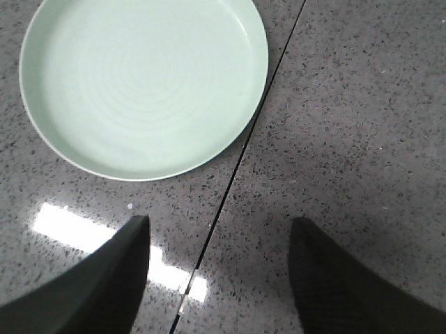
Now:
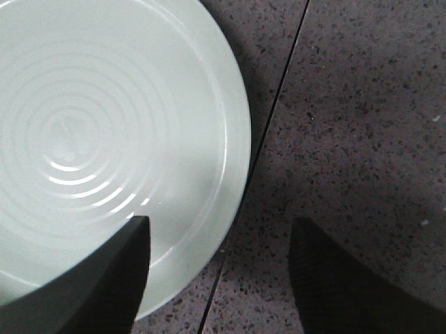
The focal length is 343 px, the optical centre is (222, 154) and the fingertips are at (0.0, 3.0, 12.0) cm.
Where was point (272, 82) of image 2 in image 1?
[281, 43]
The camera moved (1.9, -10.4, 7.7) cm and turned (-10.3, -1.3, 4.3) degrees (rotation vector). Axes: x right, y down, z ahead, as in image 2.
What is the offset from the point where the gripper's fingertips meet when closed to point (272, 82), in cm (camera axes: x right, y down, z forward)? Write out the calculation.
Same point in image 1: (281, 43)
Lens distortion: small
Corrected for the turn = (281, 43) rotated by (10.3, 1.3, -4.3) degrees = (283, -36)
Disparity in y = -36 − 82 = -118 px
Pixels from centre = -36 − 154 = -190 px
Depth = (focal length × move down − pixels from centre × move ahead) / disparity = (343 × (-10.4) − (-190) × 7.7) / (-118) = (-3567.2 − (-1463)) / (-118) = -2104.2 / (-118) = 17.8 cm
Right of the camera = (x − centre x) × depth / focal length = (272 − 222) × 17.8 / 343 = 2.6 cm
Down from the camera = (y − centre y) × depth / focal length = (82 − 154) × 17.8 / 343 = -3.7 cm
Offset = (right, down, depth) − fingertips = (2.6, -3.7, 17.8) − (0.0, 3.0, 12.0) = (2.6, -6.7, 5.8) cm
Between the fingers? no
